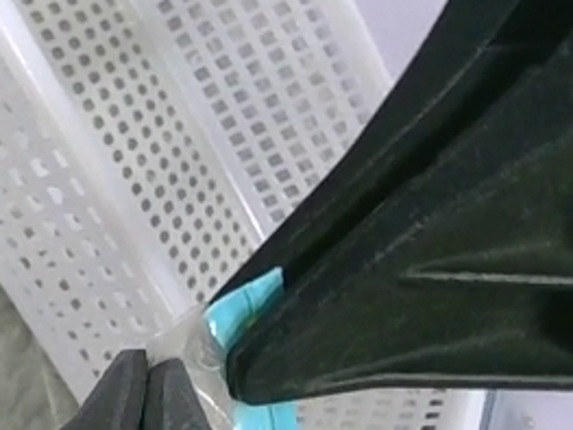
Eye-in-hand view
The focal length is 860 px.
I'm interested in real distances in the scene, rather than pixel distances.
<question>Measure pixel (526, 112) to pixel (120, 300), straight line.</question>
<answer>About 6.4 in.</answer>
<question>Tell me by how much pixel (264, 1) is farther from the camera than pixel (120, 300).</question>
<answer>About 7.0 in.</answer>
<question>So how far away from us is pixel (297, 86) in this picture?</question>
<answer>About 18.3 in.</answer>
<question>How far away does pixel (188, 1) sit from the point where this was shot?</question>
<answer>About 18.0 in.</answer>
<question>Give me the depth of pixel (526, 112).</question>
<answer>About 5.9 in.</answer>
